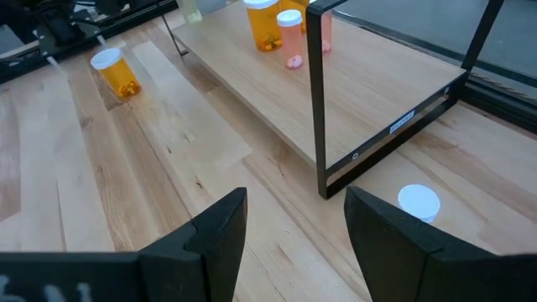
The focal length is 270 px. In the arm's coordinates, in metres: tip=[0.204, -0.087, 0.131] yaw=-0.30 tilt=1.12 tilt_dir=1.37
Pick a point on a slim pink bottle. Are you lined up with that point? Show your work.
Slim pink bottle: pixel (289, 17)
Where the gripper would land if lowered straight down: (321, 299)
Gap right in the image ≈ 0.002 m
Gap up in the image ≈ 0.248 m
Image right, in the arm's axes = (cos(yaw), sin(yaw)) = (cos(-0.30), sin(-0.30)) = (0.955, -0.296)
Image up, in the arm's axes = (-sin(yaw), cos(yaw)) = (0.296, 0.955)
Move = gap right × image right + gap up × image up = 0.002 × (0.955, -0.296) + 0.248 × (0.296, 0.955) = (0.075, 0.236) m
New position = tip + move = (0.204, -0.087) + (0.075, 0.236) = (0.279, 0.149) m
Length of the move = √(0.075² + 0.236²) = 0.248 m
Lined up (within 0.02 m)? 0.248 ≥ 0.02, so no
